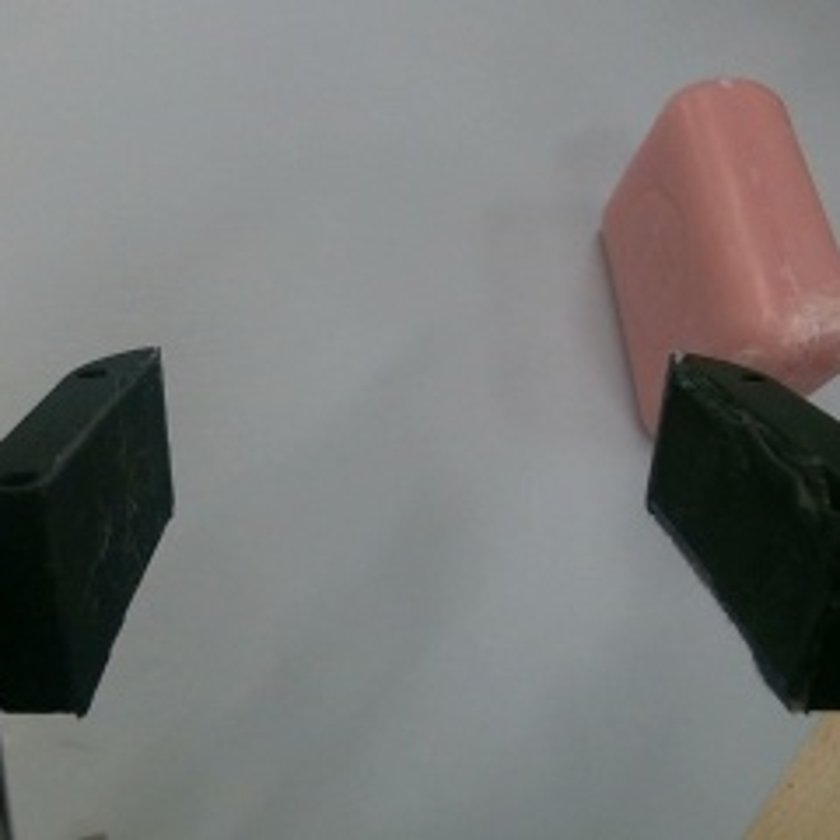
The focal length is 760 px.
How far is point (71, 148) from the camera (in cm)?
22.1
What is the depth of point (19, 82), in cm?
23.1
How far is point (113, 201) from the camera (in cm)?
21.4
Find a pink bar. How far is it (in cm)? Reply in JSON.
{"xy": [733, 288], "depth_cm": 15.8}
